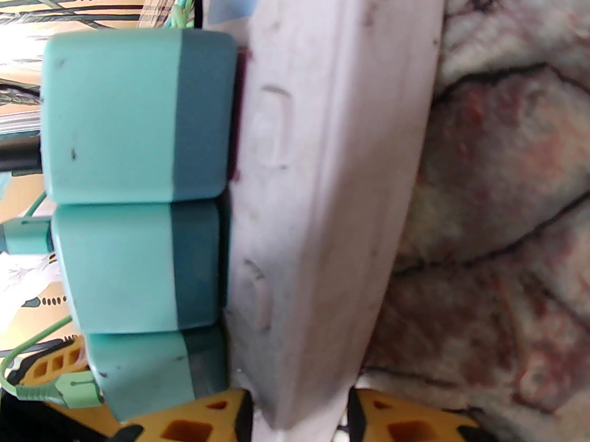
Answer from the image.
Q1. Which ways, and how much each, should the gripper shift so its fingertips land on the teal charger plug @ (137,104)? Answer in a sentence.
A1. 3.8 cm left, 7.2 cm up and 1.1 cm forward to get there.

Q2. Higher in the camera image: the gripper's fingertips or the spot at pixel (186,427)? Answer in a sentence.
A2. In the camera image, the gripper's fingertips appear higher than the spot at pixel (186,427).

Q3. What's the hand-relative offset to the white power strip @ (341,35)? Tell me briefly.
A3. Estimate: 0.4 cm right, 8.4 cm up and 0.2 cm forward.

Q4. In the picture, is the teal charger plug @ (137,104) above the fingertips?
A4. Yes.

